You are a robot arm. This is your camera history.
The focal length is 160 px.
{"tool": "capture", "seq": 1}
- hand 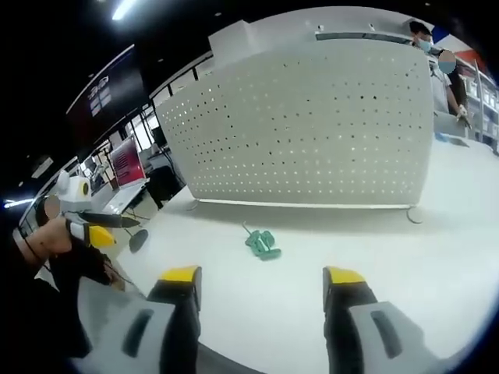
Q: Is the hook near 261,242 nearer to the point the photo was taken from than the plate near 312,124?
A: No
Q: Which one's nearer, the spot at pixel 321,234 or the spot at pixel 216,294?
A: The spot at pixel 216,294
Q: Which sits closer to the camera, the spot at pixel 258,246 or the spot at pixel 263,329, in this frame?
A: The spot at pixel 263,329
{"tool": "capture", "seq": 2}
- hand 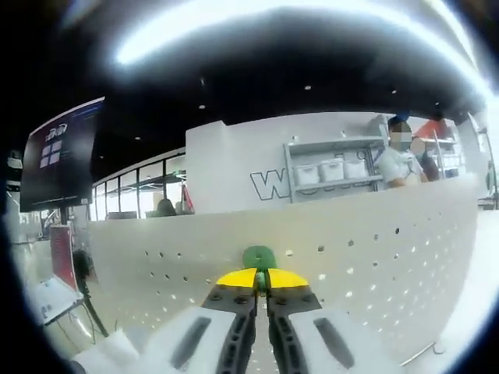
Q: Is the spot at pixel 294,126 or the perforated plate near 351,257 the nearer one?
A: The perforated plate near 351,257
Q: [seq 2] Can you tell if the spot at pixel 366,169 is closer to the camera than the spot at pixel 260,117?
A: Yes
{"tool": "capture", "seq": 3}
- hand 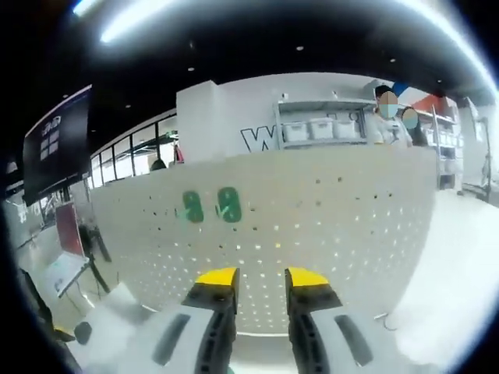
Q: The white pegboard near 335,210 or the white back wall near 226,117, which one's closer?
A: The white pegboard
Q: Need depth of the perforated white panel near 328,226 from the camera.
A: 7.3 inches
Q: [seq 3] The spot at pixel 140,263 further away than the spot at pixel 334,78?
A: No
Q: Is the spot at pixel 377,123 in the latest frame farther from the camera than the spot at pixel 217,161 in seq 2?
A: No
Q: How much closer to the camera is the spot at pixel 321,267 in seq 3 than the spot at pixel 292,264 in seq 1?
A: 3.5 inches
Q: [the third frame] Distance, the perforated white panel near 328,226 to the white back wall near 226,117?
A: 109.2 inches
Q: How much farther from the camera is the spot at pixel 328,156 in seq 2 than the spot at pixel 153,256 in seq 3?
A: 87.5 inches
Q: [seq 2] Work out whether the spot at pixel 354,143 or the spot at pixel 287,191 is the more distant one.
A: The spot at pixel 287,191
